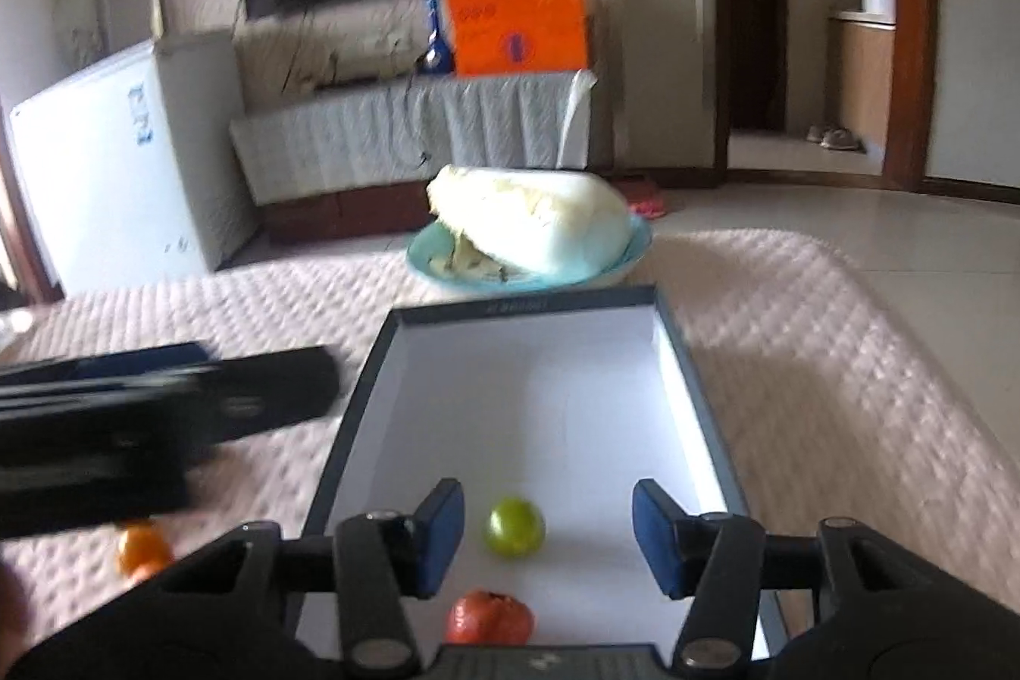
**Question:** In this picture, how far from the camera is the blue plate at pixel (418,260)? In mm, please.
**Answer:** 453 mm

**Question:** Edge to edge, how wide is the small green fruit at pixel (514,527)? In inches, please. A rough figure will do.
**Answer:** 1 in

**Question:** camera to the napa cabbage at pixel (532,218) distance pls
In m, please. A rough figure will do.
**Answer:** 0.41 m

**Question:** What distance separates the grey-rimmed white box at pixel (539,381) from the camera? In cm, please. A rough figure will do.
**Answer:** 34 cm

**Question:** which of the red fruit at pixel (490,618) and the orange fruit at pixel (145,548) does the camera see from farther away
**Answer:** the orange fruit

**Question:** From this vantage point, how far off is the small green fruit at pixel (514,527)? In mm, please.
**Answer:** 227 mm

